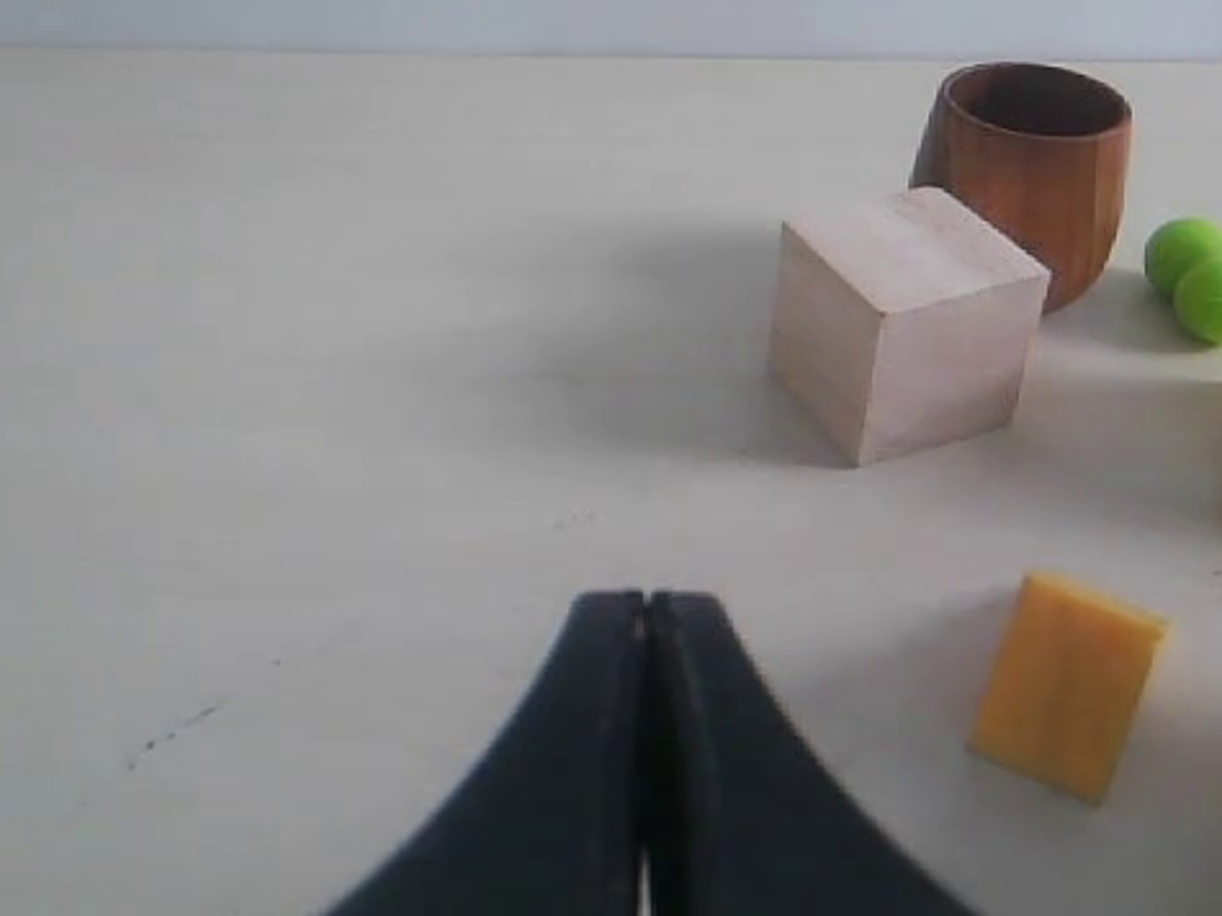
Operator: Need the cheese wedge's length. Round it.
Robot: At full length, the cheese wedge measures close to 5 cm.
